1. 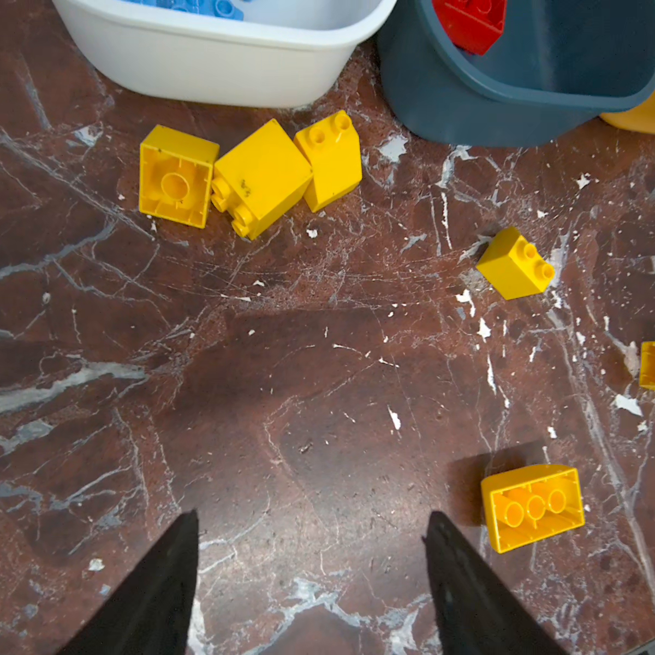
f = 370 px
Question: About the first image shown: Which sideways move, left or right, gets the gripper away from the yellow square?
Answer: Right.

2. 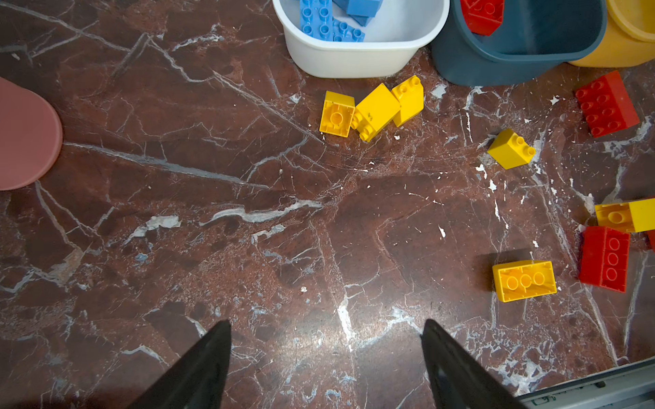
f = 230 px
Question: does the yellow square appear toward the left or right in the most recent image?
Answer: Right.

